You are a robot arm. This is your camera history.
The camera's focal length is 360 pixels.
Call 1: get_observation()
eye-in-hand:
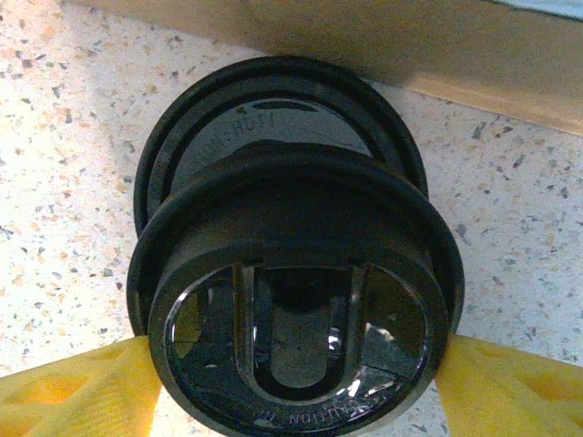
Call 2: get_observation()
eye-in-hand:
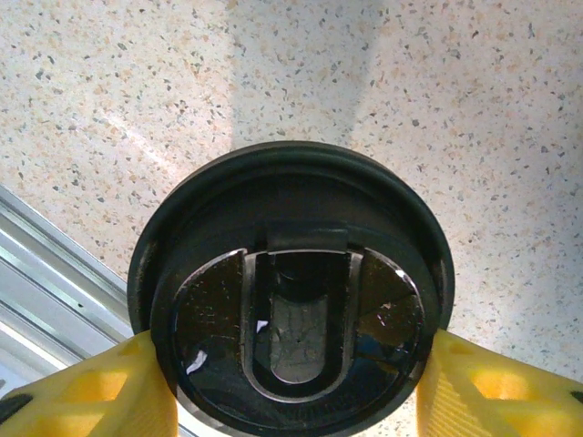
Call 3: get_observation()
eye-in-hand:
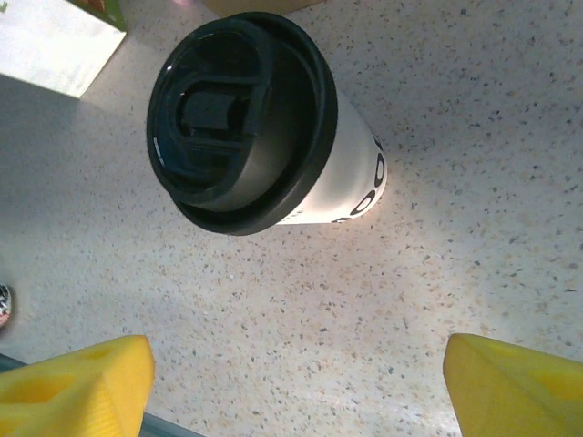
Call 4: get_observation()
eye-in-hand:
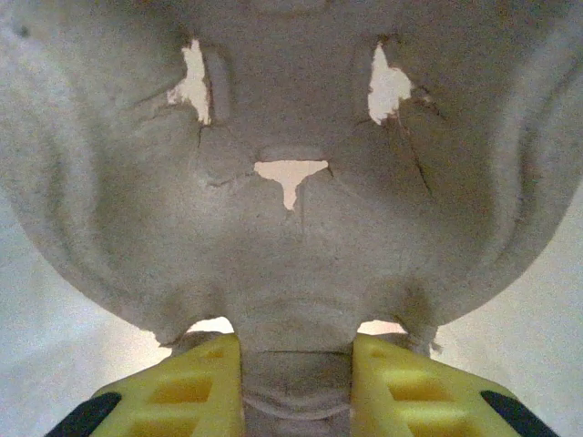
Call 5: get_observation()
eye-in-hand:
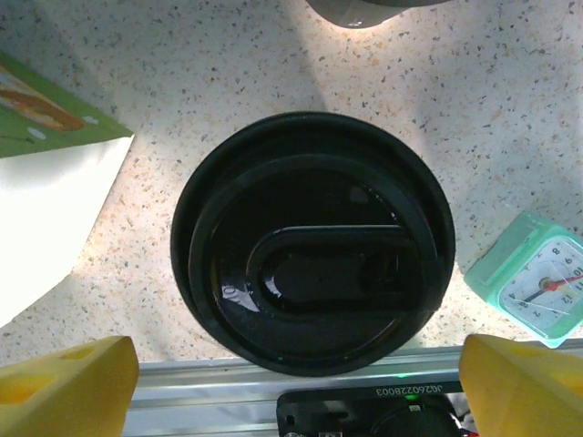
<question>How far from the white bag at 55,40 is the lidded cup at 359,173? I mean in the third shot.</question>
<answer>374 mm</answer>
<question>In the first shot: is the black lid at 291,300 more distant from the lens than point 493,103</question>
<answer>No</answer>
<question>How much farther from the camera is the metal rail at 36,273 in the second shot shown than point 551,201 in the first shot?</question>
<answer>108 mm</answer>
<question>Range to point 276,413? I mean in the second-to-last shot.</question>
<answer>83 mm</answer>
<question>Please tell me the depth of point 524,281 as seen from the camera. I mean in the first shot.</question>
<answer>116 mm</answer>
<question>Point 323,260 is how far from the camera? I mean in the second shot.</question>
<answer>80 mm</answer>
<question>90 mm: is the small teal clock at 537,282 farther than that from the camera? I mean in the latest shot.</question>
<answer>Yes</answer>
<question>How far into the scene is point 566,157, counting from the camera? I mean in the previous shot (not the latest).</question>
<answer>70 mm</answer>
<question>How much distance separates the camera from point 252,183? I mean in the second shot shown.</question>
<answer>89 mm</answer>
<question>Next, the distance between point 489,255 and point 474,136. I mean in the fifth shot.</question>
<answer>75 mm</answer>
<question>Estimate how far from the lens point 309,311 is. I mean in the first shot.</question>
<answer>76 mm</answer>
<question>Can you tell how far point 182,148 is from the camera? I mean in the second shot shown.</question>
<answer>194 mm</answer>
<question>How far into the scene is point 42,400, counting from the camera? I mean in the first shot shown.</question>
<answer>70 mm</answer>
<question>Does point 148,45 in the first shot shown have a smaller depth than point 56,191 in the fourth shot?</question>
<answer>No</answer>
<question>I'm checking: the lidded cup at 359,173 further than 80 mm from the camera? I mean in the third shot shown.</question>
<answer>Yes</answer>
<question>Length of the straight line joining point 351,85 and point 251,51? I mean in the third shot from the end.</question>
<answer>134 mm</answer>
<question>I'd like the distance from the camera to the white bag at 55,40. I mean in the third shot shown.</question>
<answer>363 mm</answer>
